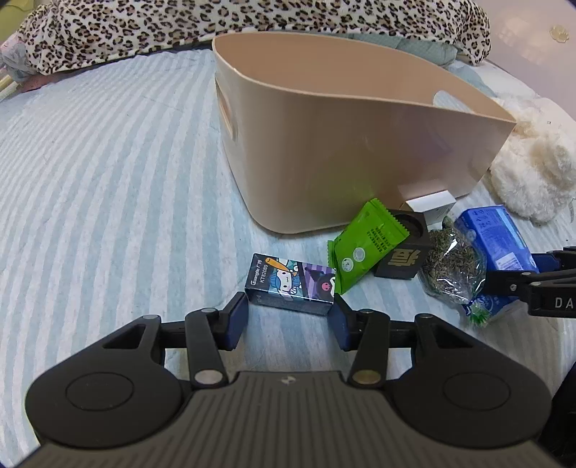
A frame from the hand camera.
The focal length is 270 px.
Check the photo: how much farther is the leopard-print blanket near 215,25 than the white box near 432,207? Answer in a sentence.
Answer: That's about 10 in.
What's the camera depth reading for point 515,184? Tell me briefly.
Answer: Roughly 9 in.
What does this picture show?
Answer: A black gripper reaches toward a small cartoon-printed box on a blue and white striped cloth, with a beige bin and several other small items nearby.
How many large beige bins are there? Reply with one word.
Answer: One
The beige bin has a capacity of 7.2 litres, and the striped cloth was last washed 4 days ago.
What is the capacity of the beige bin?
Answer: 7.2 litres
